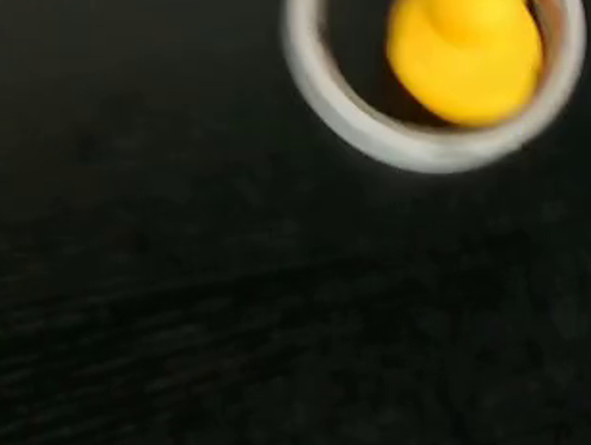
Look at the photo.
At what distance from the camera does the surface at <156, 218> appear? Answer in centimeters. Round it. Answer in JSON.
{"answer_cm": 37}
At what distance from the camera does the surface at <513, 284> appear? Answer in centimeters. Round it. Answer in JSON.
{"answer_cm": 38}
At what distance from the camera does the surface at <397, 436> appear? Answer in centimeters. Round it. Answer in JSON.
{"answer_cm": 36}
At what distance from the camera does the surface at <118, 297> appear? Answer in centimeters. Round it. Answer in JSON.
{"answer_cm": 36}
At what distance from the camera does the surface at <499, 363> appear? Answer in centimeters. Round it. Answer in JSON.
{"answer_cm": 37}
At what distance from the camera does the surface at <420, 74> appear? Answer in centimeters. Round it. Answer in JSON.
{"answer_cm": 38}
